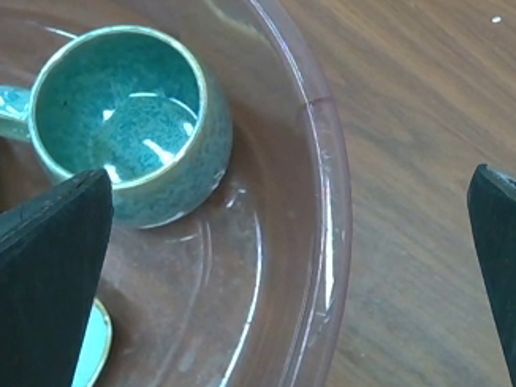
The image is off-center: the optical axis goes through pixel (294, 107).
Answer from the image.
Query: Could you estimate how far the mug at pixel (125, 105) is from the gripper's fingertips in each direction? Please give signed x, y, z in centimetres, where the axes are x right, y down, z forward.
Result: [-10.5, -2.0, 24.5]
